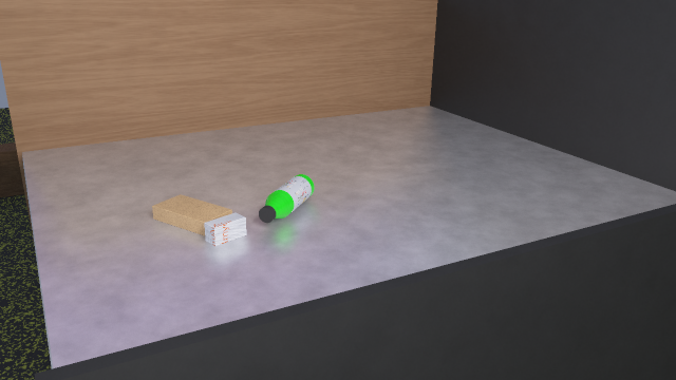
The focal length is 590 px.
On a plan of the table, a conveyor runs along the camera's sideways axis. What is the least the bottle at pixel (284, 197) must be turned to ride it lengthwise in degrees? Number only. 69
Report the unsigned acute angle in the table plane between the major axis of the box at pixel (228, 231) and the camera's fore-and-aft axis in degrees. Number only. 45
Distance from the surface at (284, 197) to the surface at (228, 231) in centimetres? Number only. 13.4
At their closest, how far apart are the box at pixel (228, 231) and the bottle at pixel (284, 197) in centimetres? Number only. 3.8
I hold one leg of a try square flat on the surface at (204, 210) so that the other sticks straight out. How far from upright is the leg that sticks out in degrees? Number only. 0
